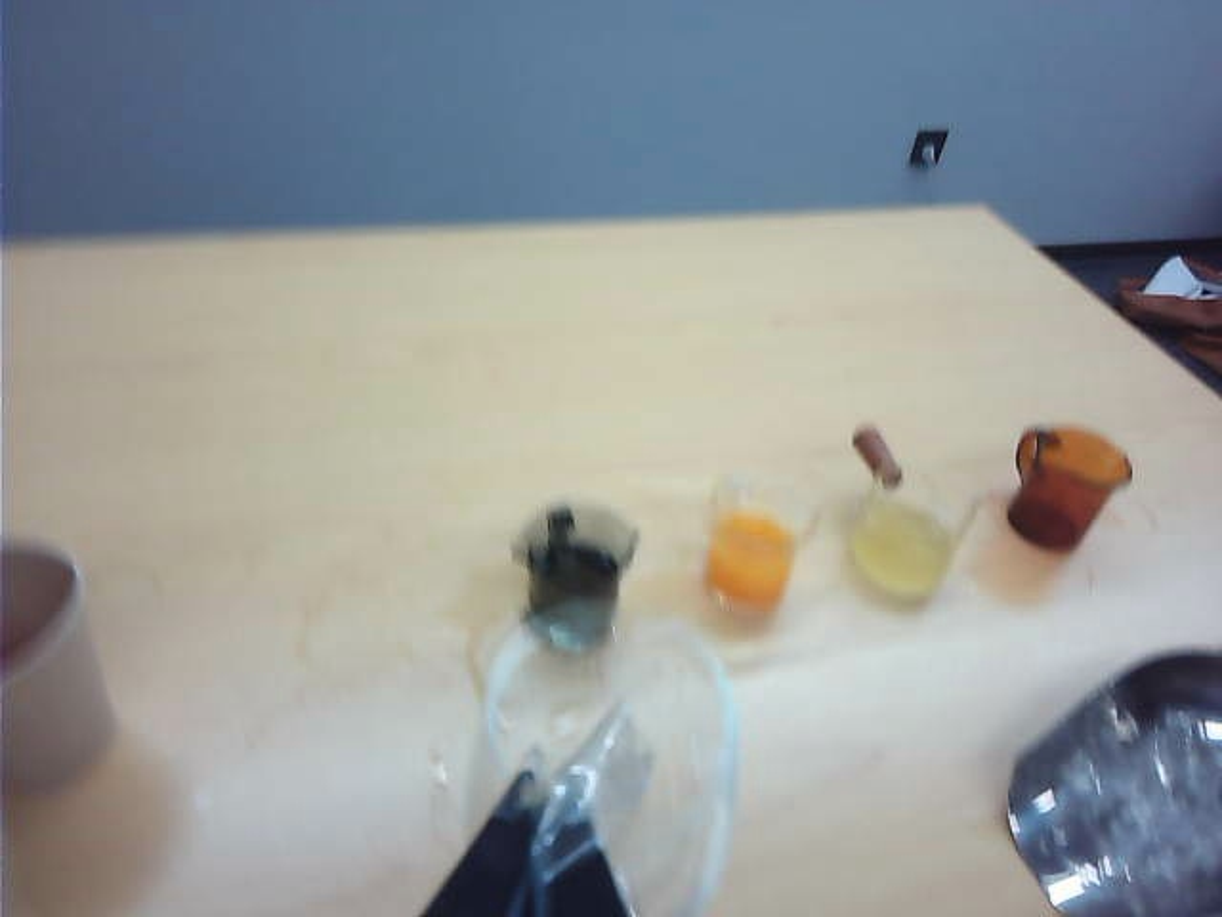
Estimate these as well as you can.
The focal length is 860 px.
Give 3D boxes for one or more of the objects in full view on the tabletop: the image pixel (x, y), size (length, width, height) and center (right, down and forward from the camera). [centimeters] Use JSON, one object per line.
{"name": "dark glass cup", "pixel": [575, 558], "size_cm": [6.0, 5.7, 5.2], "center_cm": [-2.2, 6.8, 47.8]}
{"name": "cup of orange liquid", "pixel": [757, 530], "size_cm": [11.4, 6.5, 4.4], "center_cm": [8.9, 4.0, 53.1]}
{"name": "cup of yellow liquid", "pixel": [905, 533], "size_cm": [11.2, 8.2, 3.8], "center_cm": [18.6, 3.4, 55.6]}

